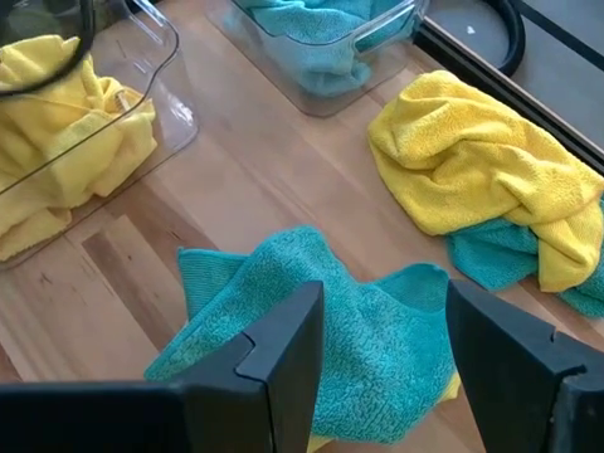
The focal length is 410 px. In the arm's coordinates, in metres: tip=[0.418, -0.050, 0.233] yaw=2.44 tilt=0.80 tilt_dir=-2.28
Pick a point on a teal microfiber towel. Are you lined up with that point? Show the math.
Teal microfiber towel: pixel (388, 363)
Spot straight below the gripper: (366, 370)
Offset right in the image ~ 0.015 m
Offset up in the image ~ 0.007 m
Image right, in the arm's axes = (cos(yaw), sin(yaw)) = (cos(2.44), sin(2.44)) = (-0.764, 0.645)
Image up, in the arm's axes = (-sin(yaw), cos(yaw)) = (-0.645, -0.764)
Move = offset right * image right + offset up * image up = 0.015 * (-0.764, 0.645) + 0.007 * (-0.645, -0.764) = (-0.016, 0.004) m
Goal = tip + move = (0.418, -0.050) + (-0.016, 0.004) = (0.402, -0.046) m
Distance to move = sqrt((-0.016)**2 + 0.004**2) = 0.016 m
Lined up (within 0.02 m)? 0.016 < 0.02, so yes
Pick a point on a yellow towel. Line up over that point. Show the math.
Yellow towel: pixel (475, 167)
Spot straight below the gripper: (366, 370)
Offset right in the image ~ 0.101 m
Offset up in the image ~ 0.176 m
Image right, in the arm's axes = (cos(yaw), sin(yaw)) = (cos(2.44), sin(2.44)) = (-0.764, 0.645)
Image up, in the arm's axes = (-sin(yaw), cos(yaw)) = (-0.645, -0.764)
Move = offset right * image right + offset up * image up = 0.101 * (-0.764, 0.645) + 0.176 * (-0.645, -0.764) = (-0.191, -0.069) m
Goal = tip + move = (0.418, -0.050) + (-0.191, -0.069) = (0.227, -0.119) m
Distance to move = sqrt((-0.191)**2 + (-0.069)**2) = 0.203 m
Lined up before moving (within 0.02 m)? 0.203 >= 0.02, so no
